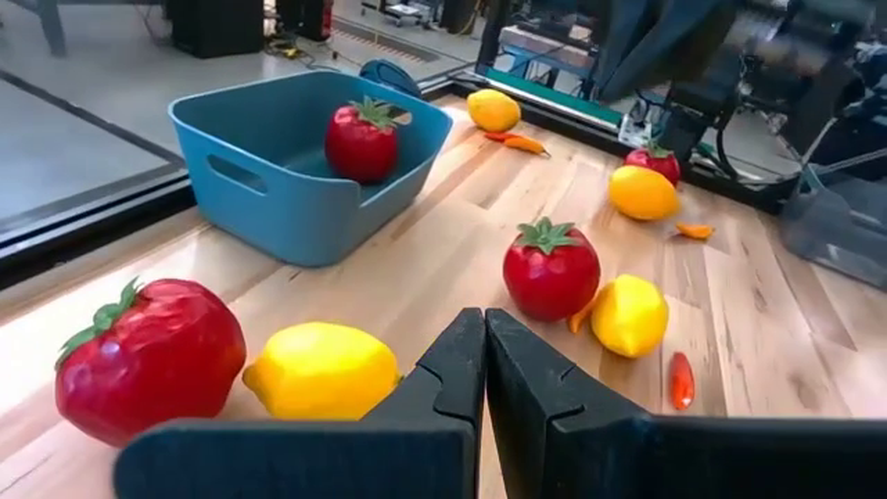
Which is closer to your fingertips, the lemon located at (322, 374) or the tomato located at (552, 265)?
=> The lemon, it's closer.
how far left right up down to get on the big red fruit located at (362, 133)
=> Adjust 0.085 meters left and 0.020 meters up.
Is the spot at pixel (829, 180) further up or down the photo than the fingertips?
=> The spot at pixel (829, 180) is further up in the photo.
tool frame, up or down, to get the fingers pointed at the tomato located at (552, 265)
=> The gripper should go down.
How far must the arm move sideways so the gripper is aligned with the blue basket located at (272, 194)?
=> Close to 0.117 meters left.
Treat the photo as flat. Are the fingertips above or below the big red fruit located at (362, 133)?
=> The fingertips appear below the big red fruit located at (362, 133) in the photo.
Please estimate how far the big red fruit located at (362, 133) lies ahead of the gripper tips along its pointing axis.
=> Roughly 0.308 meters.
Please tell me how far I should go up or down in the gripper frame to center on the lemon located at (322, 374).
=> Shift 0.064 meters down.
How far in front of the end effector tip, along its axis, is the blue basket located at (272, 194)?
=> Something like 0.173 meters.
